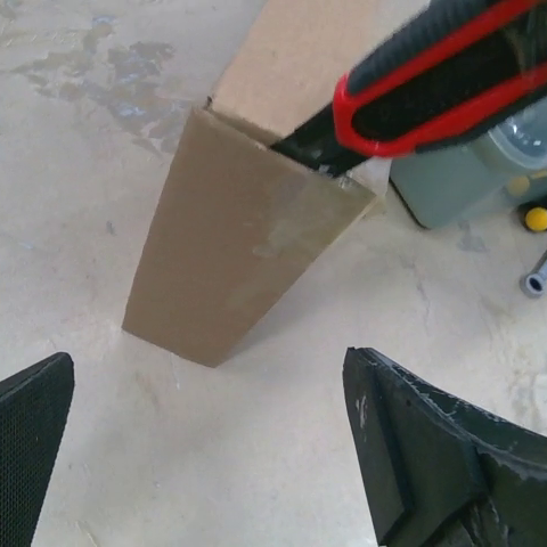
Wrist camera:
### Say someone nudges the wrench located at (533, 282) straight toward the middle of the picture. Would it slide left or right?
left

### Cropping slivers off the image's lower edge, which object is lost sooner, the red-and-black utility knife located at (483, 54) or the wrench located at (533, 282)?
the wrench

### Moving straight at a fixed speed, which of the red-and-black utility knife located at (483, 54) or the wrench located at (533, 282) would take the camera fewer seconds to touch?
the red-and-black utility knife

### In a depth map coloured red for near and blue for far, would the wrench located at (533, 282) be redder than the red-and-black utility knife located at (483, 54)?
no

